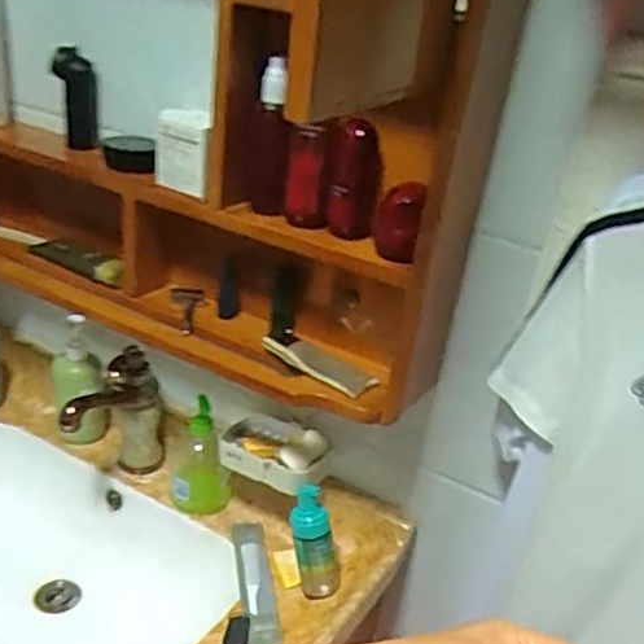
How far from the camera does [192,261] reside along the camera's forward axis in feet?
3.54

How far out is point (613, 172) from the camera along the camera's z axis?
67.4cm

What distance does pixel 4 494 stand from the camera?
1.17 meters

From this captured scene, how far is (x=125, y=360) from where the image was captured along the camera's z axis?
1.06m

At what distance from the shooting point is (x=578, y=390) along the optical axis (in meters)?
0.68

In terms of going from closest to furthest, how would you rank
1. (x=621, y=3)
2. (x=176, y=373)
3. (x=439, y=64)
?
(x=621, y=3)
(x=439, y=64)
(x=176, y=373)

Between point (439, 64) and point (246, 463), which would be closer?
point (439, 64)

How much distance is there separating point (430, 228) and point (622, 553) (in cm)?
34.5

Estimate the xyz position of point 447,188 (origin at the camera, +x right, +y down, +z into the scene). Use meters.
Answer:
(0.113, -0.118, 0.698)

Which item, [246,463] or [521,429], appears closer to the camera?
[521,429]

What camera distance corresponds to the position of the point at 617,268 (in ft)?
2.09

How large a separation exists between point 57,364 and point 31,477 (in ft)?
0.62

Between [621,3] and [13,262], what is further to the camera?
[13,262]

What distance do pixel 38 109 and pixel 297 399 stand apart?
584 millimetres

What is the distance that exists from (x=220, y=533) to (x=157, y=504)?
4.83 inches

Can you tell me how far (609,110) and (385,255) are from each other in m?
0.25

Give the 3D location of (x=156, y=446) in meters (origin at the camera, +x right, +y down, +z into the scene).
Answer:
(-0.262, 0.199, 1.162)

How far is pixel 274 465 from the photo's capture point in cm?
96.0

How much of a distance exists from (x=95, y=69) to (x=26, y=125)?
0.16 metres

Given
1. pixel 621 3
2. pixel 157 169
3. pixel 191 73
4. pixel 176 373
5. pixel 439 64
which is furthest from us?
pixel 176 373

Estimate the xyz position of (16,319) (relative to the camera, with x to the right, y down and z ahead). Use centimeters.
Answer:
(-55.8, -0.1, 136.0)

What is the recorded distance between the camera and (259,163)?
0.93m

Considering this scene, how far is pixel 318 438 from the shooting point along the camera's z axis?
1.00 meters
